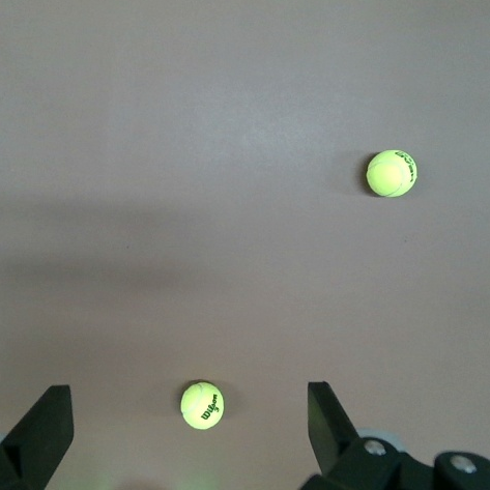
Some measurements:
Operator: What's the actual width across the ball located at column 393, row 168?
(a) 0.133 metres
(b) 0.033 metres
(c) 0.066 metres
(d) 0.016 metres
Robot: c
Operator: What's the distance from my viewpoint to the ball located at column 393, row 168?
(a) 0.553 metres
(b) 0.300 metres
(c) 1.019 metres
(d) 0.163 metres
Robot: a
